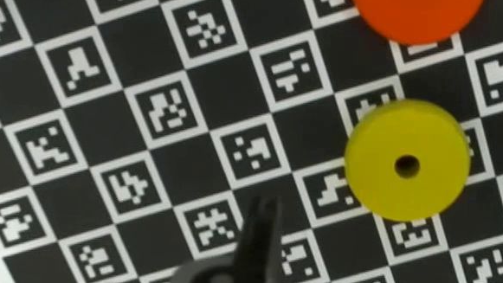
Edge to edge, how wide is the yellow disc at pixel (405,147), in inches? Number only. 1.4
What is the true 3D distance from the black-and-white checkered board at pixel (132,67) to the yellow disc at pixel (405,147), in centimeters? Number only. 8.4
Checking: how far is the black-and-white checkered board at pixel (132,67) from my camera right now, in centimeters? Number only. 18.9
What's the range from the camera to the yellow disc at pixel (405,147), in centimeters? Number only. 18.5
